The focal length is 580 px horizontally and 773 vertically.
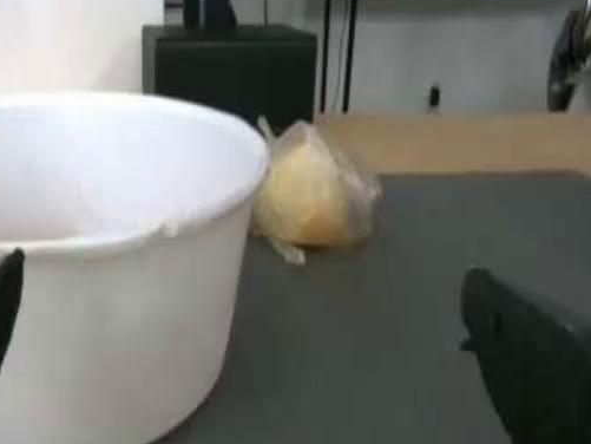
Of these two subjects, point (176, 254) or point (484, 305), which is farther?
point (176, 254)

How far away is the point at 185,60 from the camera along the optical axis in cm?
64.9

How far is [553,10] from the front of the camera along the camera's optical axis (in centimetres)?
351.5

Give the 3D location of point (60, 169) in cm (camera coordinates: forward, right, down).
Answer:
(37.9, -16.2, -2.8)

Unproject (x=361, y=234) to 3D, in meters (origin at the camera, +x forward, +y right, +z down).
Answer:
(0.456, 0.048, 0.008)

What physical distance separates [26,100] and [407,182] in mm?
369

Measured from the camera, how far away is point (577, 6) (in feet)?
11.412

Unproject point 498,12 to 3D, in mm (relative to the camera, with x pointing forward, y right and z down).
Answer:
(3437, 1080, -849)

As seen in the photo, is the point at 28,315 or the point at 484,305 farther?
the point at 28,315

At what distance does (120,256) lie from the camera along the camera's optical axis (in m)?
0.204

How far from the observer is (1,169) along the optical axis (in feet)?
1.180

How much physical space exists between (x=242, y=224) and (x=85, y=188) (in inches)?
6.71

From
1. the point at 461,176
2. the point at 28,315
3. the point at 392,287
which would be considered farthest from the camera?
the point at 461,176

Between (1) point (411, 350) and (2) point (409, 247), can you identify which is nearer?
(1) point (411, 350)

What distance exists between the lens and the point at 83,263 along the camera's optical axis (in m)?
0.197

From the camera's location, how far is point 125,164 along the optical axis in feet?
1.247

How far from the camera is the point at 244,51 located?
0.671 m

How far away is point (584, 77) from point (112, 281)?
2407 millimetres

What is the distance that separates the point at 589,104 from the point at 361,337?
2240 mm

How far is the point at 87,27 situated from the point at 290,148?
45.1 cm

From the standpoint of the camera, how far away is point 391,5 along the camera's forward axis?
3.268 m

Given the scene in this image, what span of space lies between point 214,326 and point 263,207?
180mm

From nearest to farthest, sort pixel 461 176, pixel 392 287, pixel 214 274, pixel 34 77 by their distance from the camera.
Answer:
pixel 214 274, pixel 392 287, pixel 461 176, pixel 34 77
